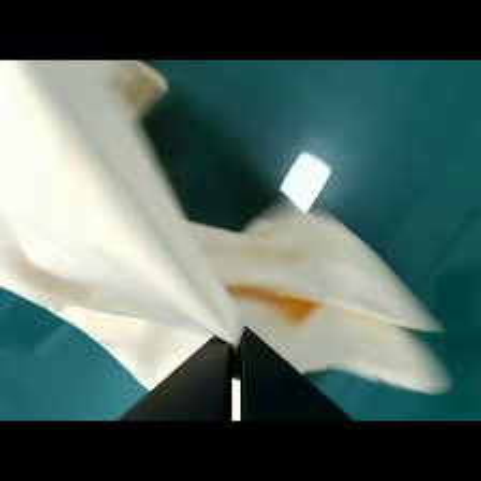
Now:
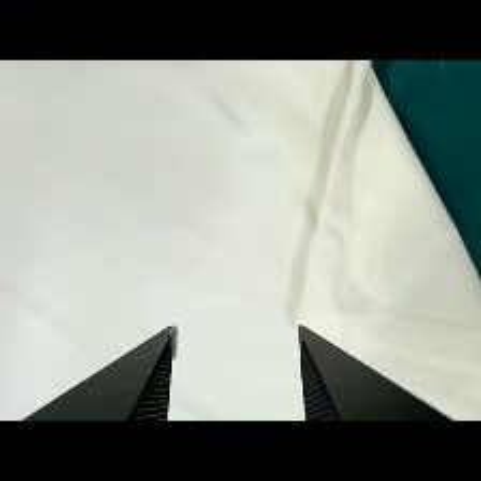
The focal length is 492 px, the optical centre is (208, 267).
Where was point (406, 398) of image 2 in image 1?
on the gripper
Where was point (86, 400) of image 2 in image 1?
on the gripper
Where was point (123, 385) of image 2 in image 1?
on the gripper
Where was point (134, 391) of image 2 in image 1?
on the gripper
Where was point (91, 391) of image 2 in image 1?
on the gripper
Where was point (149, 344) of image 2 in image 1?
on the gripper
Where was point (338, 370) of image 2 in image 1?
on the gripper
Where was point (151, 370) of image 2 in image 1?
on the gripper
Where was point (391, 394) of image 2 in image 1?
on the gripper
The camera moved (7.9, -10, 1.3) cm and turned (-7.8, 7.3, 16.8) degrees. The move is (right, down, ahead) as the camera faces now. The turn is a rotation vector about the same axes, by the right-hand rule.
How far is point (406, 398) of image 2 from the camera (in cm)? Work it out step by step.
In image 1: it moves with the camera, so can't triangulate
Depth by eye ~ 11.8 cm
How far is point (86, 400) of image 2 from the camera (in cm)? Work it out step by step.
In image 1: it moves with the camera, so can't triangulate
Depth by eye ~ 11.1 cm
